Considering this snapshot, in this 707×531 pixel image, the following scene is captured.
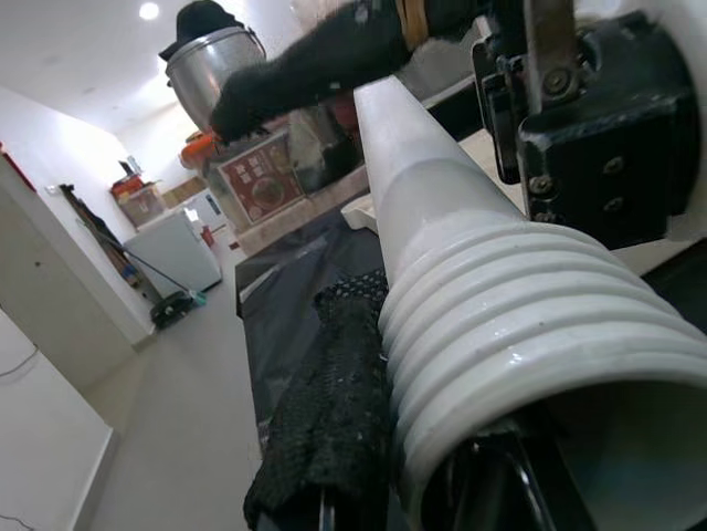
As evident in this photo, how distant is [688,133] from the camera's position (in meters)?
0.092

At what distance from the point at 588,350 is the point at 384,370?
2.9 centimetres

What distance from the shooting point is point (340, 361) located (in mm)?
69

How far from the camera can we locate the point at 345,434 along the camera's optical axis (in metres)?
0.059

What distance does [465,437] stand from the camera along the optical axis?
0.198 ft

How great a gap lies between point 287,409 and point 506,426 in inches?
1.20

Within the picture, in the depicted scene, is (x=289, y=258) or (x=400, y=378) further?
(x=289, y=258)

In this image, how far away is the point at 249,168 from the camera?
1143 millimetres

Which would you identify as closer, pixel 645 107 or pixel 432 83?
pixel 645 107

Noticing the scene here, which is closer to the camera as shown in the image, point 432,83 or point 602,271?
point 602,271

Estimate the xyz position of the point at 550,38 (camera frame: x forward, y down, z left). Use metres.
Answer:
(0.096, -0.049, -0.041)

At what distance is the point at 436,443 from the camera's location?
60 mm

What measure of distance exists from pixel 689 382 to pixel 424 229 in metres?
0.054

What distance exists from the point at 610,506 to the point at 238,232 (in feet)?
3.866

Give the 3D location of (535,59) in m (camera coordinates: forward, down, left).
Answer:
(0.099, -0.046, -0.039)

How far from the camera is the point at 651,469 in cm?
7.4

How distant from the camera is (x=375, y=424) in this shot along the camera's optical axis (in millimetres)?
61

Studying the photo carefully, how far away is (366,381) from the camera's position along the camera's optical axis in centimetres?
6.5

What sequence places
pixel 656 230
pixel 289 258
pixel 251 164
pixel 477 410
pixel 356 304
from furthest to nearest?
1. pixel 251 164
2. pixel 289 258
3. pixel 656 230
4. pixel 356 304
5. pixel 477 410

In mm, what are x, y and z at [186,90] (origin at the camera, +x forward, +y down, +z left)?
(1094, -430, 421)

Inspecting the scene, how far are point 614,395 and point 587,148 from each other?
50 millimetres

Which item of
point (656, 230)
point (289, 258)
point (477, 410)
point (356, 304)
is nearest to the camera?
point (477, 410)

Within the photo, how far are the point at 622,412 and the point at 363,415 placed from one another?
0.159 feet
